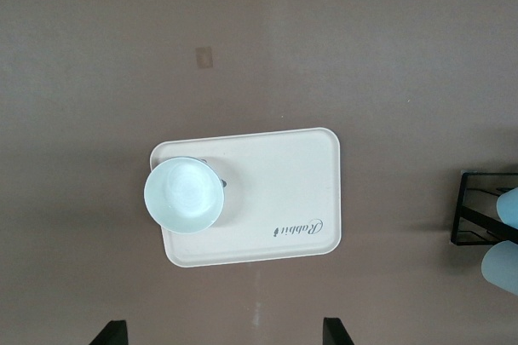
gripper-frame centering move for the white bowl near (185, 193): Left 9.2 centimeters; up 4.0 centimeters
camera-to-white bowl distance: 53.7 centimeters
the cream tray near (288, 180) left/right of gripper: Right
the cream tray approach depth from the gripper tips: 39.6 centimeters
